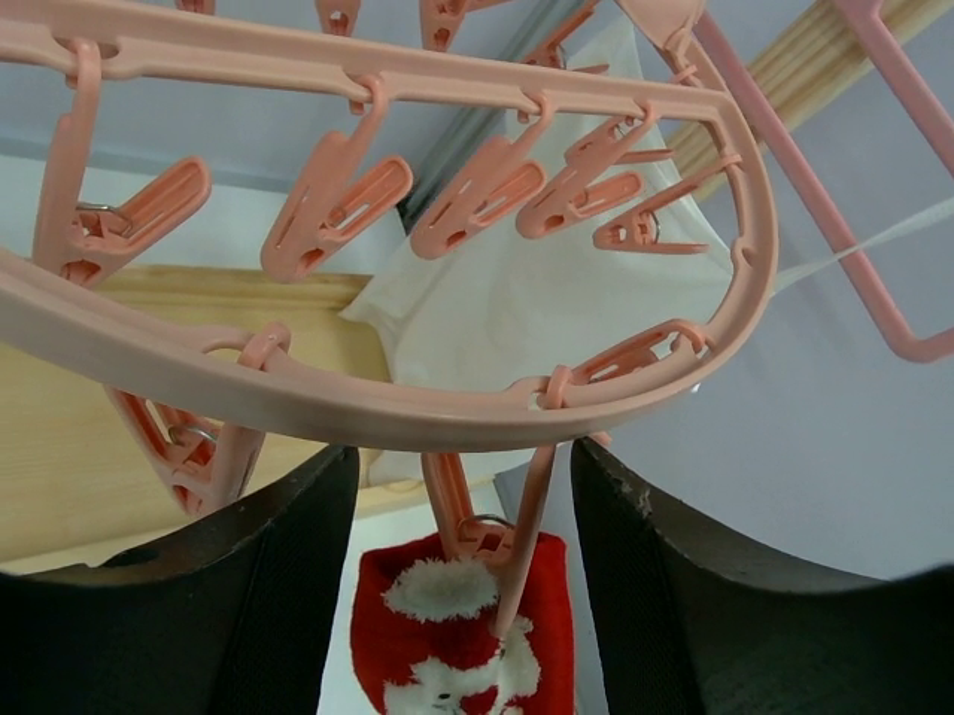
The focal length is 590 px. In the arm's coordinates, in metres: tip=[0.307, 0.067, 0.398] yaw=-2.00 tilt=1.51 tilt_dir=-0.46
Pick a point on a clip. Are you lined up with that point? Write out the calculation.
Clip: at (500, 544)
Spot straight below the gripper: (462, 441)
Gap right in the image ≈ 0.013 m
Gap up in the image ≈ -0.023 m
Image right, in the arm's axes = (cos(yaw), sin(yaw)) = (cos(-2.00), sin(-2.00)) = (-0.416, -0.909)
Image up, in the arm's axes = (-sin(yaw), cos(yaw)) = (0.909, -0.416)
Move = gap right · image right + gap up · image up = 0.013 · (-0.416, -0.909) + (-0.023) · (0.909, -0.416) = (-0.026, -0.002) m
New position = tip + move = (0.307, 0.067) + (-0.026, -0.002) = (0.281, 0.065) m
Length of the move = √((-0.026)² + (-0.002)²) = 0.026 m
Lined up (within 0.02 m)? 0.026 ≥ 0.02, so no
